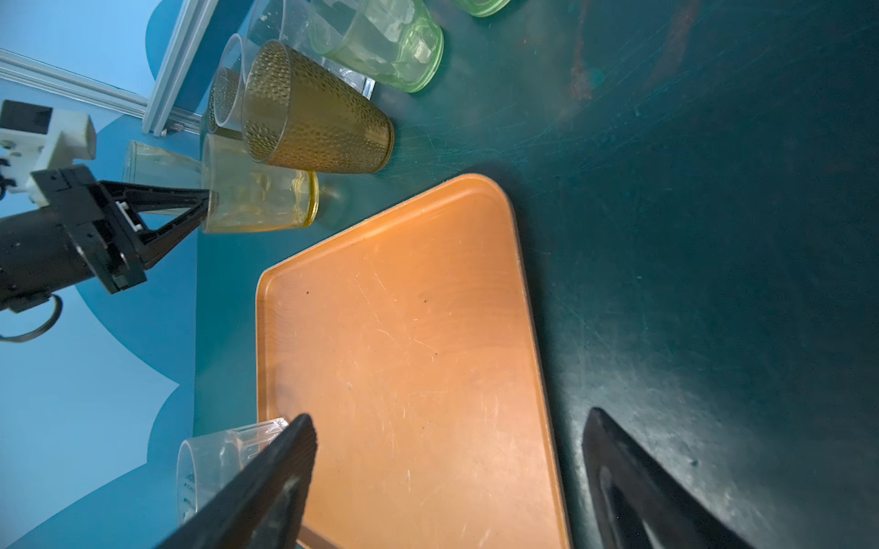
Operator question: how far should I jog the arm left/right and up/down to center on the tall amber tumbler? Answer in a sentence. The gripper is lined up with the tall amber tumbler once it moves 8.3 centimeters left and 6.4 centimeters up.
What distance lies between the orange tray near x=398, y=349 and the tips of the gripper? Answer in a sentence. From the fingertips, the distance to the orange tray comes to 15.8 centimeters.
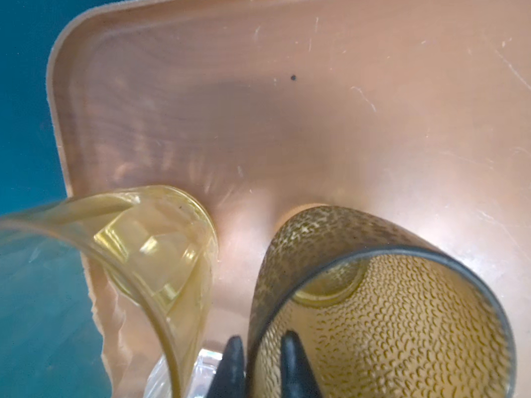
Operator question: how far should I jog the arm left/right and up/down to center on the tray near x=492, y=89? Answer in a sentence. The gripper is lined up with the tray once it moves 10.6 centimeters right and 4.7 centimeters up.
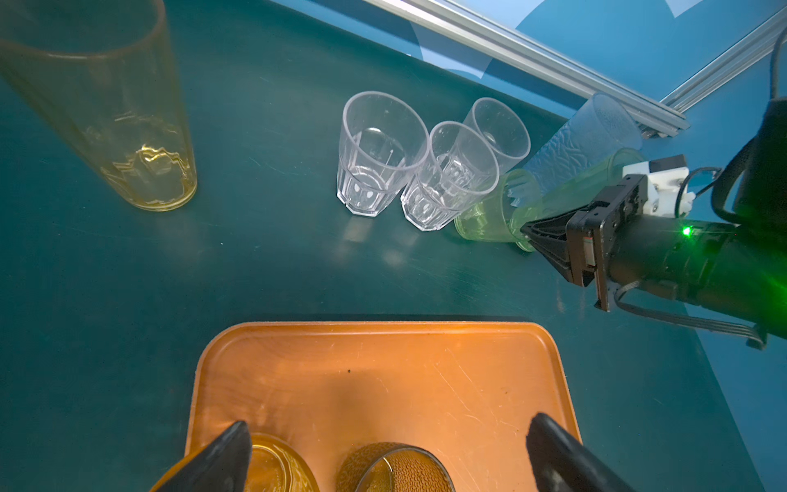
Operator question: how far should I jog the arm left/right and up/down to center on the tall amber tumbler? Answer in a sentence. The gripper is lined up with the tall amber tumbler once it moves 13.2 centimeters left and 11.4 centimeters up.
